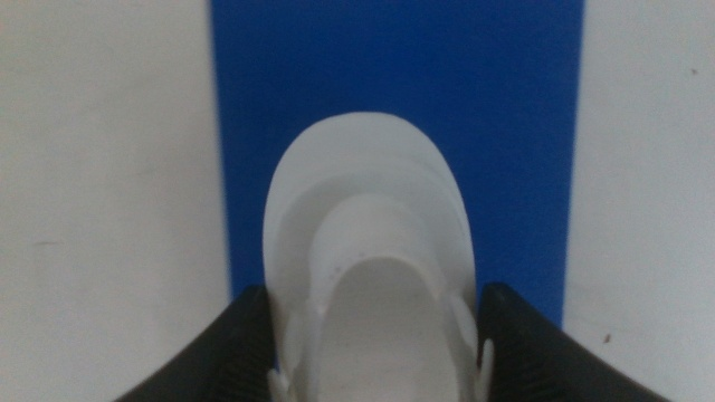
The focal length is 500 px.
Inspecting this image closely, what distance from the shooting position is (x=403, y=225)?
0.499ft

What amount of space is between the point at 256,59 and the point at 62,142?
0.063 m

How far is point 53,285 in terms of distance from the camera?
16.1cm

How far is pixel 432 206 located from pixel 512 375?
66 mm

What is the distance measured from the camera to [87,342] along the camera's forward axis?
0.165m

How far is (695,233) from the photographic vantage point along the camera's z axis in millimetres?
147

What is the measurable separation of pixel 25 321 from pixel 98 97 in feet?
0.259

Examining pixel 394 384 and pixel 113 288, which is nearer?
pixel 394 384

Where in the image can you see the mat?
(503,112)

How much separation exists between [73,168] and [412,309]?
0.109 metres

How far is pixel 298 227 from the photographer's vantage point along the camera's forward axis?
0.154m

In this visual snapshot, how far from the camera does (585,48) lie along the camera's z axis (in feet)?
0.451

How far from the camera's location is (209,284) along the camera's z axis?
15.9cm

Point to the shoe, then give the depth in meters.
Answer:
(369, 235), 0.149 meters

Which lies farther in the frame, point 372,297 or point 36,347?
point 36,347

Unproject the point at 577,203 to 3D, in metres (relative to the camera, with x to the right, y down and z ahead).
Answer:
(0.062, 0.000, 0.147)

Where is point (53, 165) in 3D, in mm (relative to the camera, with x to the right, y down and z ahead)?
(-93, -11, 152)

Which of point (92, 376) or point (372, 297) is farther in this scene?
point (92, 376)

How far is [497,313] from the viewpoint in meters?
0.105
